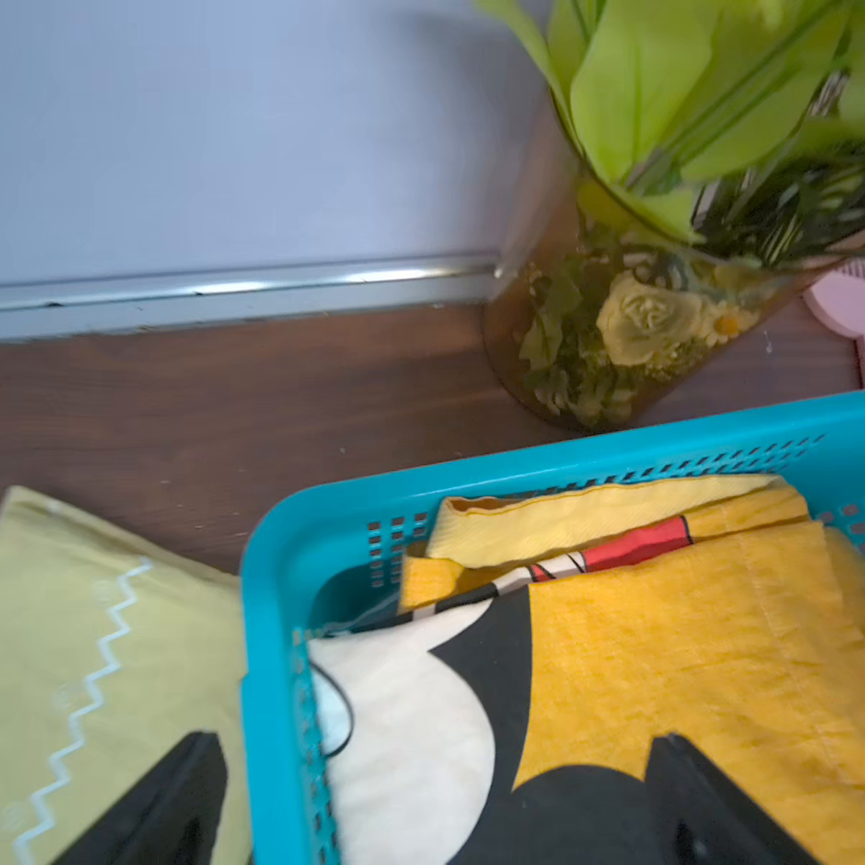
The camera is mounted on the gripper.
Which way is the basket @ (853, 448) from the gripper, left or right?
right

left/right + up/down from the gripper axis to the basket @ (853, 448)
right by 23.8 centimeters, down by 3.8 centimeters

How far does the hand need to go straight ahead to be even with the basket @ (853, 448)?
18.3 centimeters

